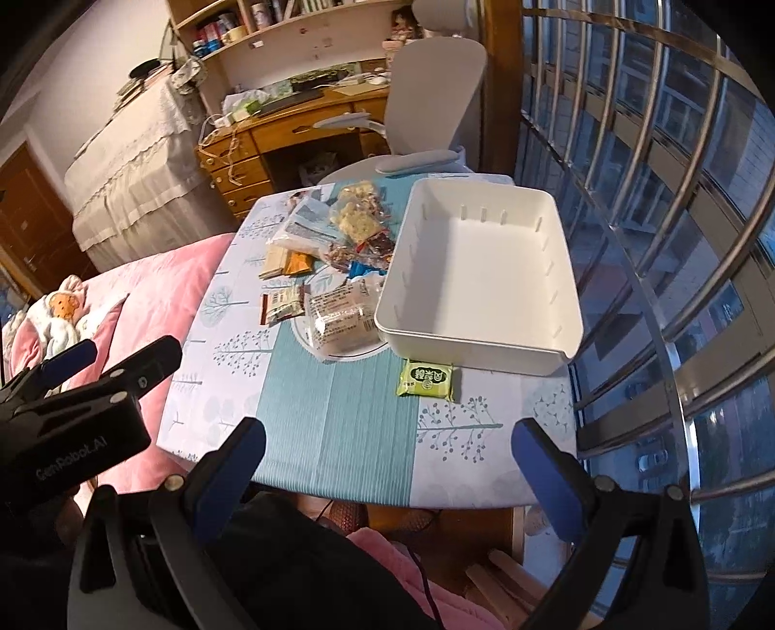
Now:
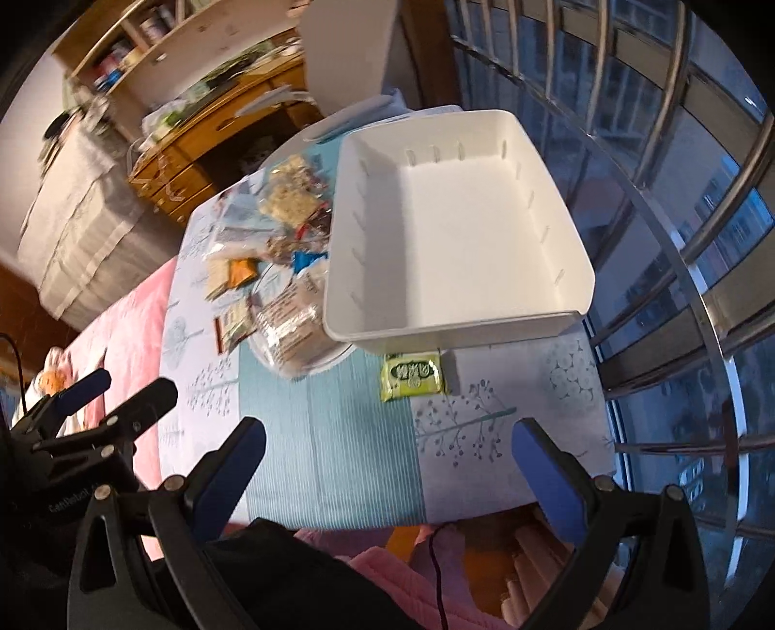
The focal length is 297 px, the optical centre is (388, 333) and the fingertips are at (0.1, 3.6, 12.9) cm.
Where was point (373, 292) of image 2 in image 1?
[409, 310]
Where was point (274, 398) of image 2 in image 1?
[302, 373]
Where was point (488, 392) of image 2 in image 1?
[483, 407]
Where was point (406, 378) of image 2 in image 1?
[422, 380]
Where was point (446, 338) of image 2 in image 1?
[460, 356]
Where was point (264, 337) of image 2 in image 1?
[313, 318]
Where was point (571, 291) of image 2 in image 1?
[564, 342]
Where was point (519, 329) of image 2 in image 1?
[516, 360]
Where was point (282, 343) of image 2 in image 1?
[327, 327]
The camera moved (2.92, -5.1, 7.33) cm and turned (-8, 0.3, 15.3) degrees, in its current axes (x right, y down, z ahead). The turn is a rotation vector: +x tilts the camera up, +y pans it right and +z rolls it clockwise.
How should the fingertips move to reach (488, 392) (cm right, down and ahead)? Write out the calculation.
In image 1: (483, 407)
Lens distortion: small
With the camera's turn undone = (483, 407) rotated by (8, -0.3, -15.3) degrees = (490, 338)
Shift in y = 338 - 392 = -54 px
Pixels from centre = 338 - 333 = 5 px
Depth = (focal length * move down - pixels from centre * move ahead) / shift = (297 * (-5.1) - 5 * 7.33) / (-54) = (-1514.7 - 36.65) / (-54) = -1551.35 / (-54) = 28.7 cm
Right of the camera: about 10.3 cm
Down from the camera: about 6.1 cm
From the fingertips = (right, down, depth) - fingertips = (10.3, 6.1, 28.7) - (0.1, 3.6, 12.9) = (10.2, 2.5, 15.8) cm
If I closed now, would that point be between the fingertips? no
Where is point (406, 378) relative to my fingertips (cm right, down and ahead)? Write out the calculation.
In image 1: (422, 380)
Lens distortion: small
With the camera's turn undone = (422, 380) rotated by (8, -0.3, -15.3) degrees = (426, 328)
Shift in y = 328 - 378 = -50 px
Pixels from centre = 328 - 333 = -5 px
Depth = (focal length * move down - pixels from centre * move ahead) / shift = (297 * (-5.1) - (-5) * 7.33) / (-50) = (-1514.7 - (-36.65)) / (-50) = -1478.05 / (-50) = 29.6 cm
Right of the camera = (x - centre x) * depth / focal length = (406 - 388) * 29.6 / 297 = 1.8 cm
Down from the camera = (y - centre y) * depth / focal length = (378 - 333) * 29.6 / 297 = 4.5 cm
From the fingertips = (right, down, depth) - fingertips = (1.8, 4.5, 29.6) - (0.1, 3.6, 12.9) = (1.7, 0.9, 16.7) cm
If I closed now, would that point be between the fingertips? no
